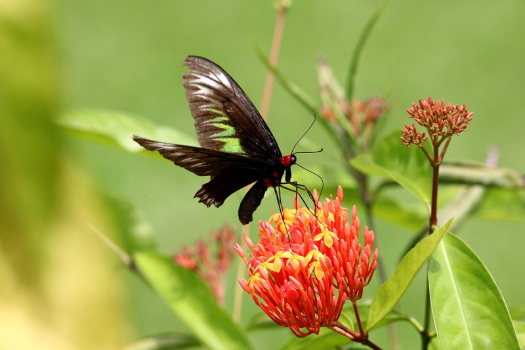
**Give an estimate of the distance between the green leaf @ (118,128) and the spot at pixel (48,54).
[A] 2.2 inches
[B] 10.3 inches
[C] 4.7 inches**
B

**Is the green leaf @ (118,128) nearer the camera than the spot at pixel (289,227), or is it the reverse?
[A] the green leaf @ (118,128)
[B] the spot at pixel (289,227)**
B

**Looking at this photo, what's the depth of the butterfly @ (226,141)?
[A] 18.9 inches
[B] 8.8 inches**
A

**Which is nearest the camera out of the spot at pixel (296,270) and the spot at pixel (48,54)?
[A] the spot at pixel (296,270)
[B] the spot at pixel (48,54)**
B

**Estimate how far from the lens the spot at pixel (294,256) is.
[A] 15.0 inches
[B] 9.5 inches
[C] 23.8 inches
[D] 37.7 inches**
A

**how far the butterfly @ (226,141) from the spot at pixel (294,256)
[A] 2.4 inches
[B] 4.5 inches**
B

